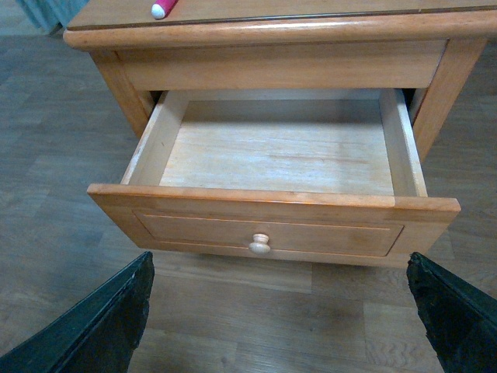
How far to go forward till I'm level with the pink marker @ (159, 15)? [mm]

311

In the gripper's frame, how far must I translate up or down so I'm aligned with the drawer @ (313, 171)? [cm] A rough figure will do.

down: 13

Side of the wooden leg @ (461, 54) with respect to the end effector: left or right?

right

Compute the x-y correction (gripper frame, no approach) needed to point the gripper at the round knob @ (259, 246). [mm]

right: 3; down: 155

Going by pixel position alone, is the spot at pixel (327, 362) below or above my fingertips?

below

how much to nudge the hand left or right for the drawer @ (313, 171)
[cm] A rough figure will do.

right: 8

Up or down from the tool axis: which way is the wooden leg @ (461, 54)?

up

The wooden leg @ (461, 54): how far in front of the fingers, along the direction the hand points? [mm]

273

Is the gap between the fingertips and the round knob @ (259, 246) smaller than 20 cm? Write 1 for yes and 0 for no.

0

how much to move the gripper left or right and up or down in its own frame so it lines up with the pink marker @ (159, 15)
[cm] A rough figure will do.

left: 11; up: 7

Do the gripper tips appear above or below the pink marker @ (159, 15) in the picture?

below

